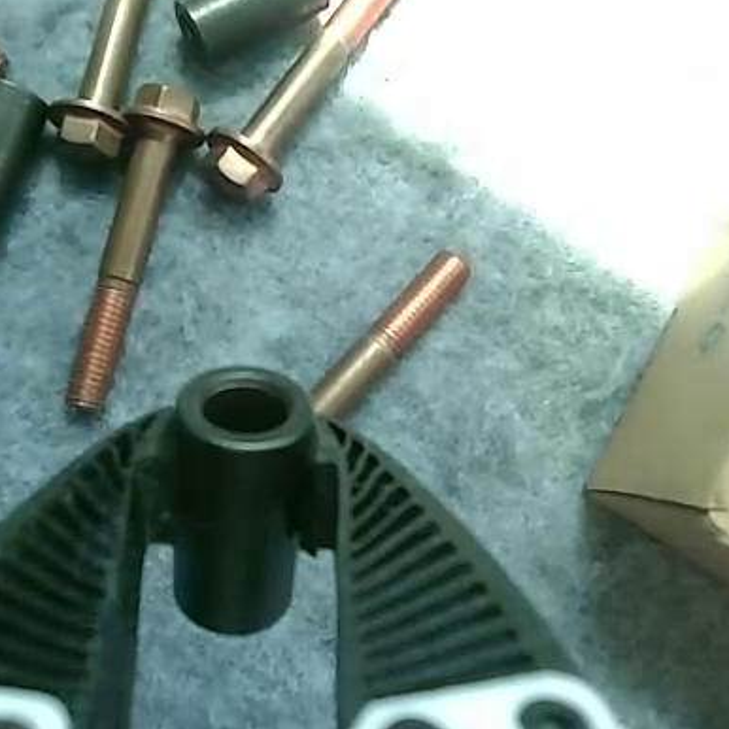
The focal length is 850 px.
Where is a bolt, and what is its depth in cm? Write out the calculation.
Location: (161, 118)
Opposite edges: (108, 390), (172, 87)
Apparent size = sqrt((172 - 108)^2 + (390 - 87)^2) = 310 px
Actual size ≈ 6.9 cm
Depth = focal length * actual size / apparent size = 850 * 6.9 / 310 = 18.9 cm
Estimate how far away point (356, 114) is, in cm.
20.8
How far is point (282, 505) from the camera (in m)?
0.116
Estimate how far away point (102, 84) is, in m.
0.194
